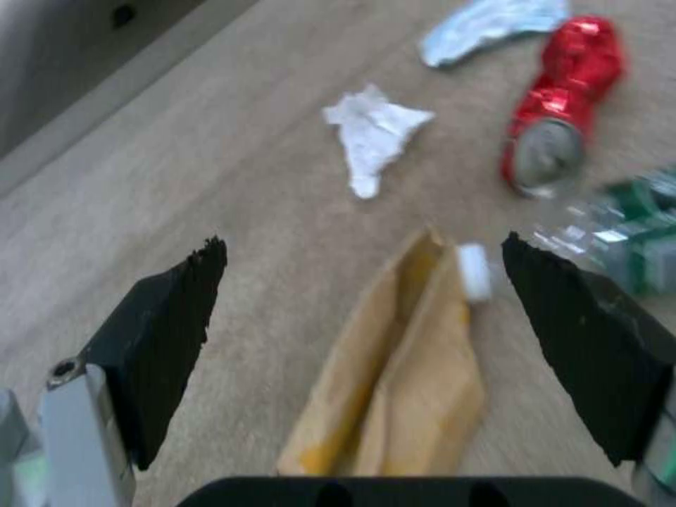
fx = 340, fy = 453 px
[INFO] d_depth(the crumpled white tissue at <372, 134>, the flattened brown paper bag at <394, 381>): 150 millimeters
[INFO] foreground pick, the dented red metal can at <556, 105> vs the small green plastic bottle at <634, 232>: the small green plastic bottle
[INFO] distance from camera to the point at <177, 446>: 289 millimeters
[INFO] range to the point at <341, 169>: 369 millimeters
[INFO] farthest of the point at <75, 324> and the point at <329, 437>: the point at <75, 324>
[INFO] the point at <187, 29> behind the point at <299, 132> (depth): 261 millimeters
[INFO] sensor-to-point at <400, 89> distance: 393 millimeters
